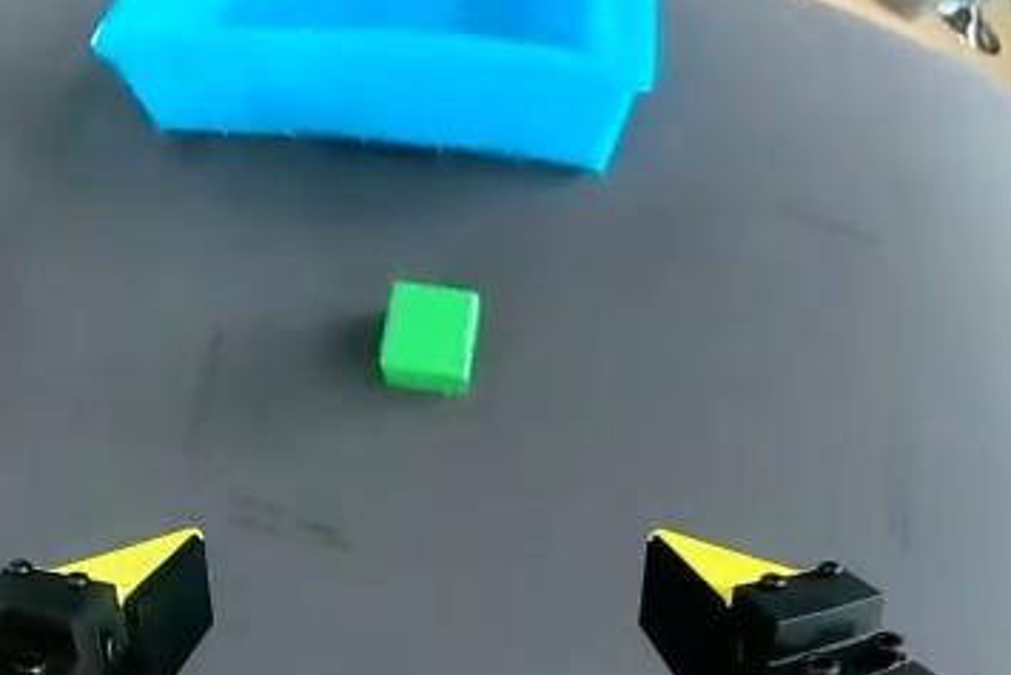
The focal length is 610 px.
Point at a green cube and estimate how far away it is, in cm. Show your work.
Pixel: (425, 340)
Endpoints: (379, 331), (475, 345)
Size in pixels = √((475 − 379)² + (345 − 331)²) = 97 px
Physical size ≈ 3.2 cm
Distance from the camera = focal length × physical size / size in pixels = 610 × 3.2 / 97 = 20.1 cm
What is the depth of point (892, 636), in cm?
6.6
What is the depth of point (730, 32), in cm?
28.2
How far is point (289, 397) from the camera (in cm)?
22.6
